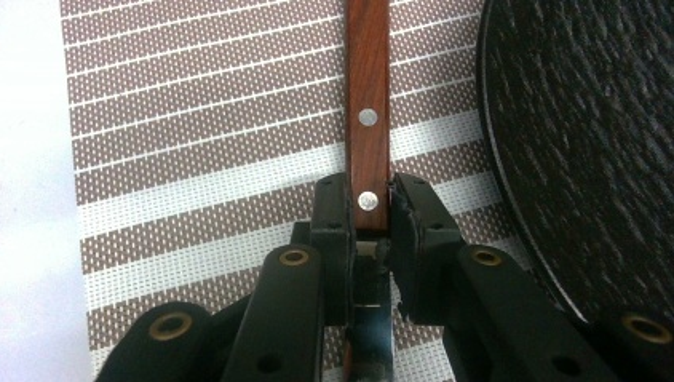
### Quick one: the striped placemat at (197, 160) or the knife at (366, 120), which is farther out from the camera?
The striped placemat.

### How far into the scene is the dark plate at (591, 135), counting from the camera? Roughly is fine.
4 inches.

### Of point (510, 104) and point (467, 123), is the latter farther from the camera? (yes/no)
Yes.

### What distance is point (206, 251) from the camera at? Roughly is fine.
4 inches.

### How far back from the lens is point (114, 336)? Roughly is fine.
4 inches.

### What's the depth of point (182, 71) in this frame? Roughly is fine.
5 inches.

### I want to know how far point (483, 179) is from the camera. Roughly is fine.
5 inches.

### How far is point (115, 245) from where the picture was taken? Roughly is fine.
4 inches.

